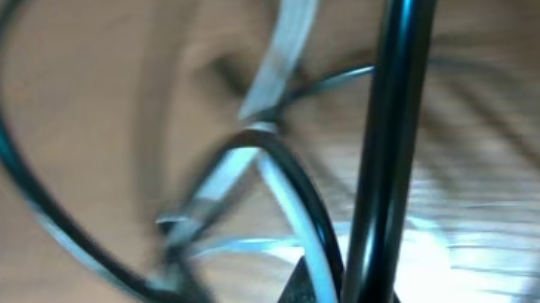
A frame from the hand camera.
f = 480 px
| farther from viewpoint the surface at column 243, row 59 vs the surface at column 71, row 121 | The surface at column 71, row 121 |
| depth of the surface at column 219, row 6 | 218 millimeters |
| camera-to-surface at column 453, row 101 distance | 176 millimeters |
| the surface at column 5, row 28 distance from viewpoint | 282 millimeters |
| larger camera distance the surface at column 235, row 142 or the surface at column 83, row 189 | The surface at column 83, row 189 |
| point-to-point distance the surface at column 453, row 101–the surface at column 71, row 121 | 196 millimeters |
